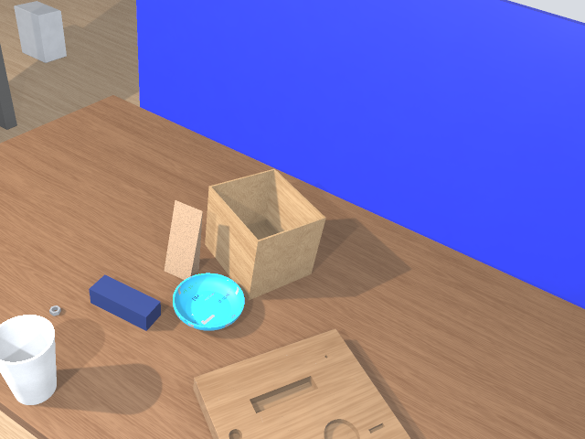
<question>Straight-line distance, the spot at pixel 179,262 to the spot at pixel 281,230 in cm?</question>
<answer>20</answer>
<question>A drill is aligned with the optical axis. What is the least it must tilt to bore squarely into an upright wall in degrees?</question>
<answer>39</answer>
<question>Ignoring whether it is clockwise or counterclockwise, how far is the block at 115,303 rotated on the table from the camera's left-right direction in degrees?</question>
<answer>24</answer>
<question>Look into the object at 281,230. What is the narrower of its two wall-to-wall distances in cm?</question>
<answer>12</answer>
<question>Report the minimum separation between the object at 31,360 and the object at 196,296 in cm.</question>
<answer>17</answer>
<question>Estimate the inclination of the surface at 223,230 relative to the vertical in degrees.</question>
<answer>0</answer>
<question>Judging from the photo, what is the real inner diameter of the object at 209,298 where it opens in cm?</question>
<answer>10</answer>
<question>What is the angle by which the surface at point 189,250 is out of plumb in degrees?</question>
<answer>12</answer>
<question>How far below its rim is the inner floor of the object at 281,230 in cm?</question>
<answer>12</answer>
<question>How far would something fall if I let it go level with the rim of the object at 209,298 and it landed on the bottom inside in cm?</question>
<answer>2</answer>
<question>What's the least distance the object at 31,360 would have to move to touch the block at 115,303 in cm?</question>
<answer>11</answer>
